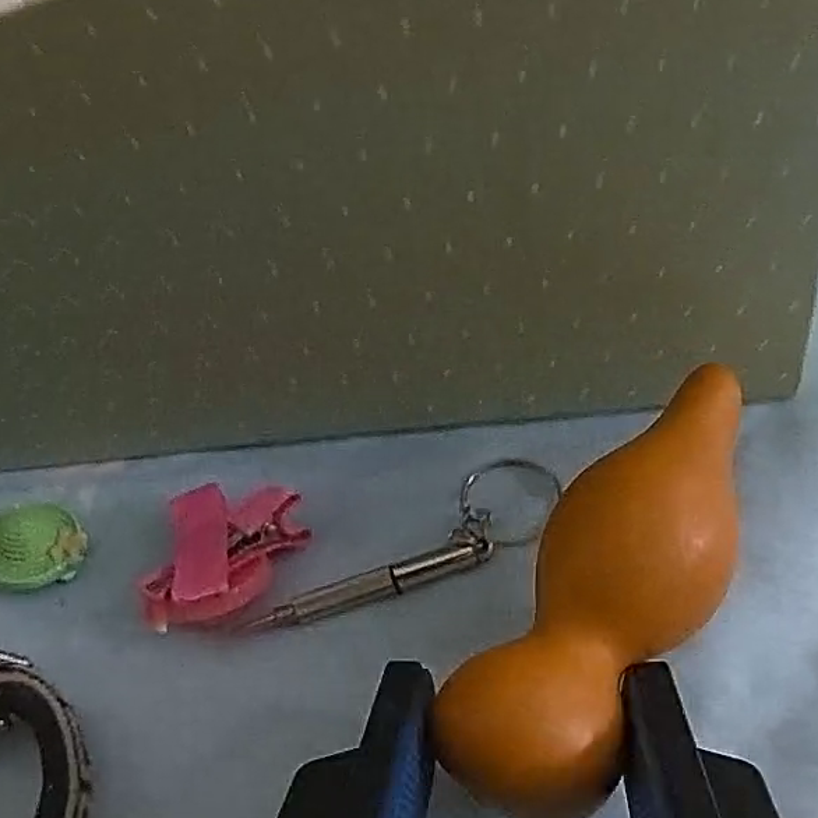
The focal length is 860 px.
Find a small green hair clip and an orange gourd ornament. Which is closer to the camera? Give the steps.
Small green hair clip: at (25, 546), depth ≈ 15.8 cm
Orange gourd ornament: at (638, 546), depth ≈ 11.5 cm
Compare the depths: 11.5 < 15.8
Closer to the camera: orange gourd ornament
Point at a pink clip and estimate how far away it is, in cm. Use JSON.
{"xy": [228, 546], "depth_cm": 14.8}
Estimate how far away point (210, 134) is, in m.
0.117
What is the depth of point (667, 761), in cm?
8.8
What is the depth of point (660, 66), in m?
0.110
